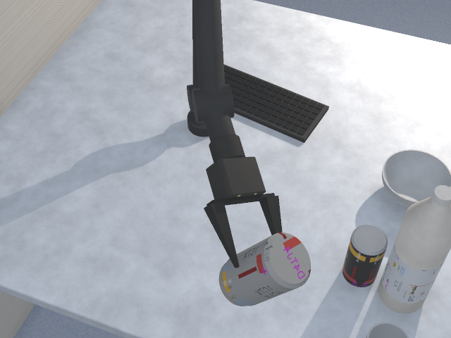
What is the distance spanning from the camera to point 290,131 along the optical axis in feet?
4.801

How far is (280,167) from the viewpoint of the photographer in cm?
141.1

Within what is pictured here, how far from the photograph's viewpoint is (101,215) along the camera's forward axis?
132.4 cm

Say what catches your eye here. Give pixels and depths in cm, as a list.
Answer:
- can [364,255]: 112.9 cm
- keyboard [273,105]: 151.5 cm

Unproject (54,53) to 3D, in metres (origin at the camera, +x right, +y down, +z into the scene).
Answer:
(-0.451, -0.304, 1.663)

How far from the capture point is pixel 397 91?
1.571 metres

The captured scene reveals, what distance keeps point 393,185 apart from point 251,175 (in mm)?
455

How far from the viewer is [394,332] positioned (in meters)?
1.079

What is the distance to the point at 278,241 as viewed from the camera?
37.76 inches

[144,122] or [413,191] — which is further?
[144,122]

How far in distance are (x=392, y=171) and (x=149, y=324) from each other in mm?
616

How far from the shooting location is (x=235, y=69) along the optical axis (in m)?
1.604

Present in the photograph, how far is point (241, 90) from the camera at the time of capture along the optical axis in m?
1.549

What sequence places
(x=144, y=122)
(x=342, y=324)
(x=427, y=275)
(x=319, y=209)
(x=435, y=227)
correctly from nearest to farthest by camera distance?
(x=435, y=227) → (x=427, y=275) → (x=342, y=324) → (x=319, y=209) → (x=144, y=122)

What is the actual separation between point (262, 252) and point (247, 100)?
0.648 metres

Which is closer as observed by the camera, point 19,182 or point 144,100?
point 19,182

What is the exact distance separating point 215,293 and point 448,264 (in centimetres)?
46.5

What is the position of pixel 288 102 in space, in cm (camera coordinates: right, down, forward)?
(15.2, -16.1, 152.1)
